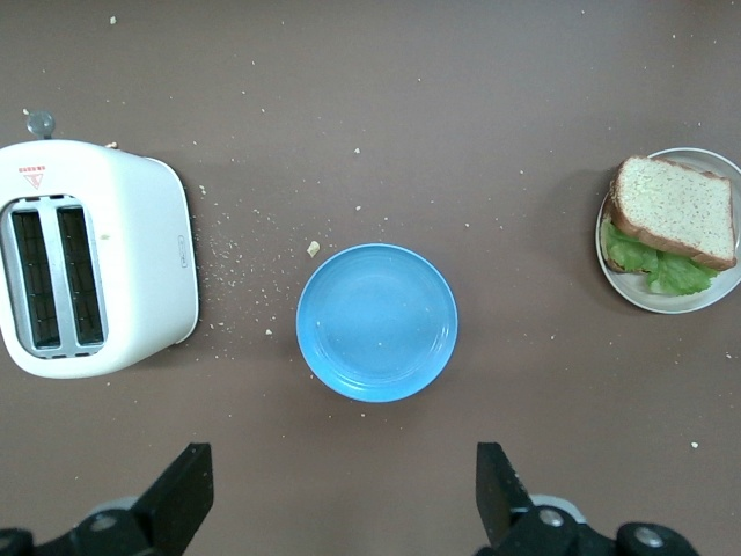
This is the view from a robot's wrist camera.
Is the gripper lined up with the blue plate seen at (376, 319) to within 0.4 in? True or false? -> false
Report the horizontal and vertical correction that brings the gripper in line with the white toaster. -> 9.6 in to the left and 1.5 in up
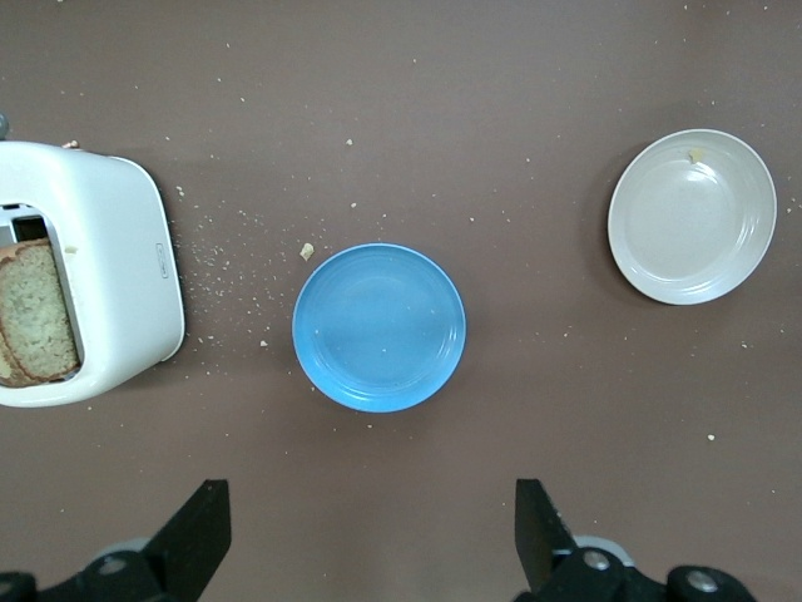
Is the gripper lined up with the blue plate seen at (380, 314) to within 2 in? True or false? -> true
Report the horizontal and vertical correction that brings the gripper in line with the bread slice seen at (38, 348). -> 11.8 in to the left and 0.2 in up
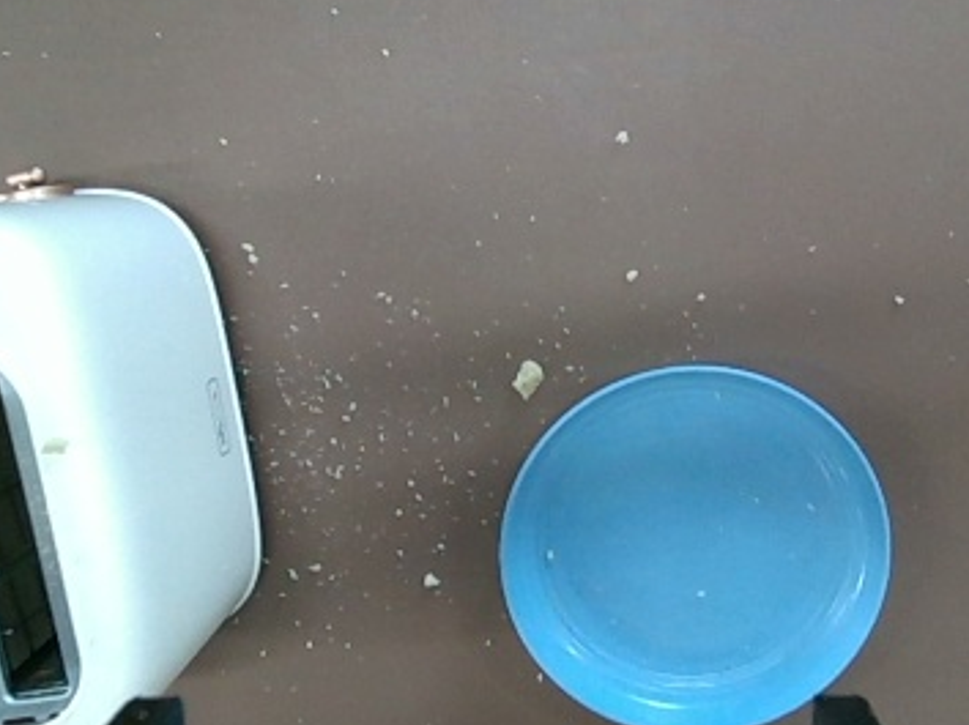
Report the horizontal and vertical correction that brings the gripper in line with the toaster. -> 7.3 in to the left and 1.6 in up
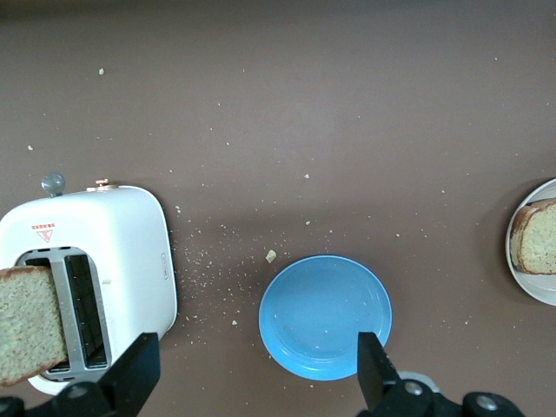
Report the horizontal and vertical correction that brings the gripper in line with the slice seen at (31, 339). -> 9.4 in to the left and 3.1 in down
